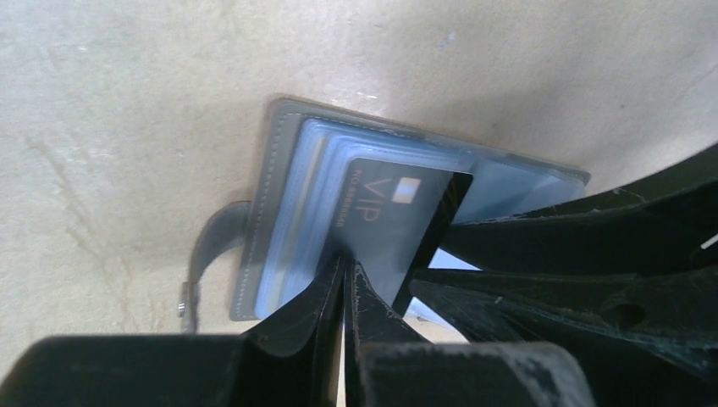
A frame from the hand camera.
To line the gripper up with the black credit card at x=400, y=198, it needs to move two centimetres to the right.
